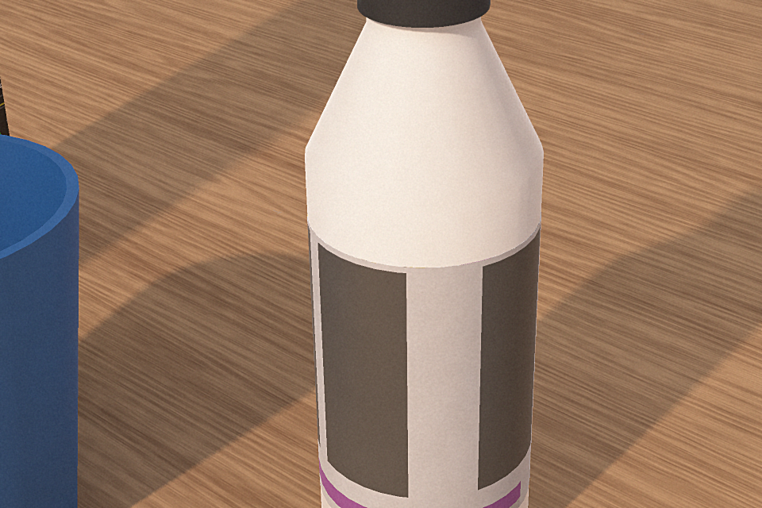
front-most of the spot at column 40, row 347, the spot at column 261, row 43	the spot at column 40, row 347
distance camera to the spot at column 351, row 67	31.5 centimetres
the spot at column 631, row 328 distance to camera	46.8 centimetres
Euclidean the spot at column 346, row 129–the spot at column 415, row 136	1.7 centimetres
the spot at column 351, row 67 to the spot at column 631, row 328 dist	19.1 centimetres
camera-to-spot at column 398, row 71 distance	30.5 centimetres
